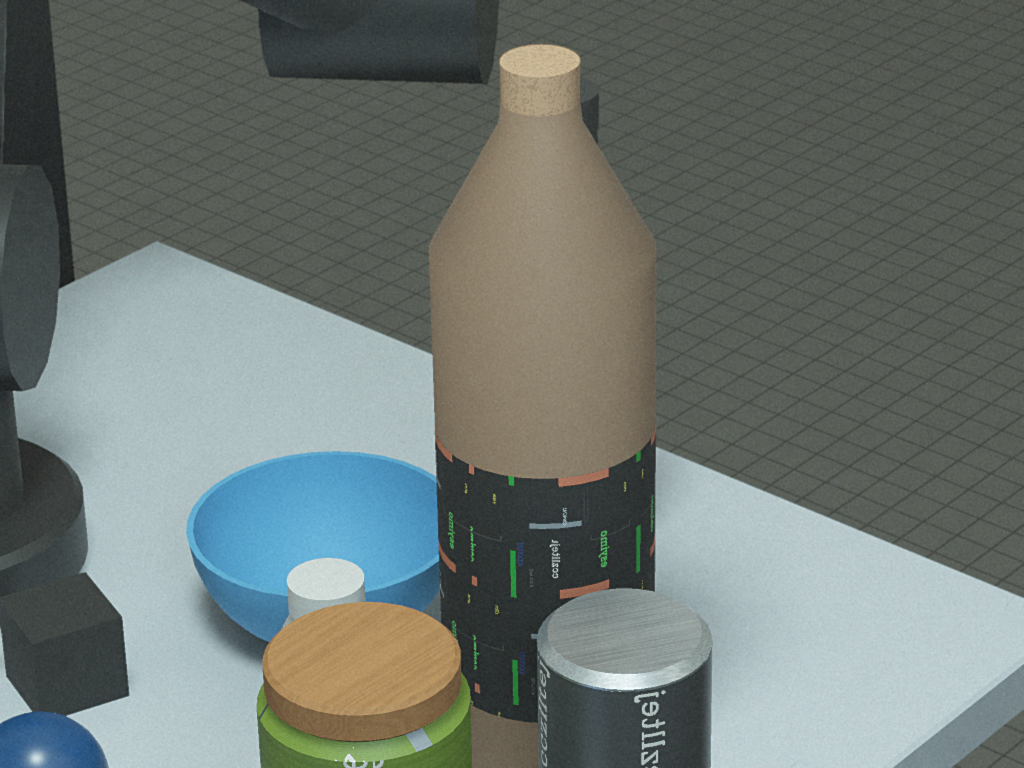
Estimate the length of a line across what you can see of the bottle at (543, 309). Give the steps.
True size ≈ 23.0 cm
Edge pixels: (543, 45), (543, 622)
Size in pixels = 622 - 45 = 577 px
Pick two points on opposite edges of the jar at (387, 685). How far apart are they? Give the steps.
True size ≈ 7.6 cm
Edge pixels: (262, 685), (467, 685)
Size in pixels = 467 - 262 = 205 px
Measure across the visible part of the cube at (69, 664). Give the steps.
True size ≈ 5.7 cm
Edge pixels: (46, 584), (83, 710)
Size in pixels = sqrt((83 - 46)^2 + (710 - 584)^2) = 131 px
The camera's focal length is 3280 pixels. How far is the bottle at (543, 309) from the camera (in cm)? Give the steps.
Distance = focal length * true size / size in pixels = 3280 * 23.0 / 577 = 130.7 cm
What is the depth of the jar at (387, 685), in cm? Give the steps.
Distance = focal length * true size / size in pixels = 3280 * 7.6 / 205 = 121.6 cm
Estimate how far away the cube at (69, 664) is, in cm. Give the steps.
Distance = focal length * true size / size in pixels = 3280 * 5.7 / 131 = 142.7 cm
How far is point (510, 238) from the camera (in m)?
1.228
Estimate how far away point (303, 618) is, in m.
1.210
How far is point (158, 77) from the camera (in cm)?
404.1
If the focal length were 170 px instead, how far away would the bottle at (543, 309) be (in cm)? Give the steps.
Distance = focal length * true size / size in pixels = 170 * 23.0 / 577 = 6.8 cm
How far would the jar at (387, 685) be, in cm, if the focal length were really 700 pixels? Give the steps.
Distance = focal length * true size / size in pixels = 700 * 7.6 / 205 = 26.0 cm
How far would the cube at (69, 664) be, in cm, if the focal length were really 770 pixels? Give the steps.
Distance = focal length * true size / size in pixels = 770 * 5.7 / 131 = 33.5 cm
